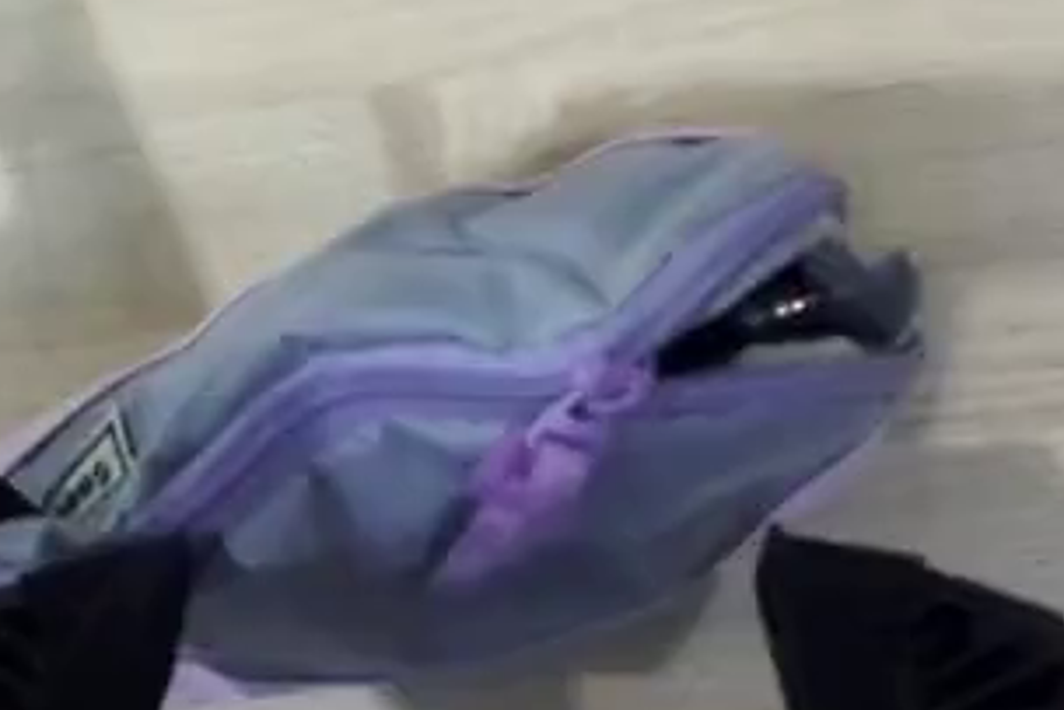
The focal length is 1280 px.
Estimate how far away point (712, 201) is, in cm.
22.2
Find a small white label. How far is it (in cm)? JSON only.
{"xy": [103, 470], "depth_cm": 25.3}
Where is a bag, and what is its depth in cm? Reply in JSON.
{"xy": [467, 435], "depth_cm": 21.7}
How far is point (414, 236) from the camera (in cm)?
23.0
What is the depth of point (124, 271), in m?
0.303
